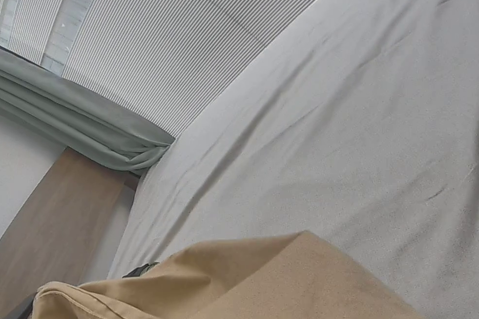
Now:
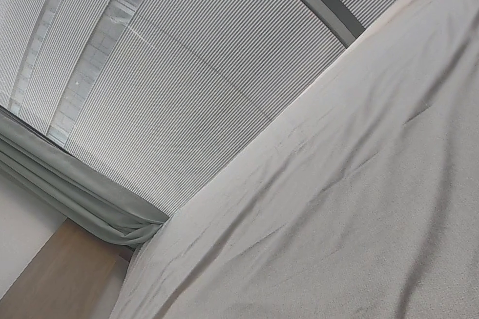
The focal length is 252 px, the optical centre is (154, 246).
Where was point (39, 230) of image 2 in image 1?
[38, 162]
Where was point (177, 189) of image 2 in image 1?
[181, 111]
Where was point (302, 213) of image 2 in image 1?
[340, 91]
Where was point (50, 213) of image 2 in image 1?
[48, 144]
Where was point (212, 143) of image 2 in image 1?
[220, 55]
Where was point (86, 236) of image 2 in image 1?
[89, 165]
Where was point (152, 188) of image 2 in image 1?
[156, 108]
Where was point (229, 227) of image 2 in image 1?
[252, 122]
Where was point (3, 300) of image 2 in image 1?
[6, 235]
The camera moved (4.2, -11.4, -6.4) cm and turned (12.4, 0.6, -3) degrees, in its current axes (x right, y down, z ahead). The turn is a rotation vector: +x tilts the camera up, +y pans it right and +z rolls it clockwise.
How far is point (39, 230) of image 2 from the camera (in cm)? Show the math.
In image 1: (38, 162)
Lens distortion: too large to triangulate
Depth by eye ≈ 138.3 cm
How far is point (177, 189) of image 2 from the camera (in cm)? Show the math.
In image 1: (181, 111)
Lens distortion: too large to triangulate
Depth by eye ≈ 142.6 cm
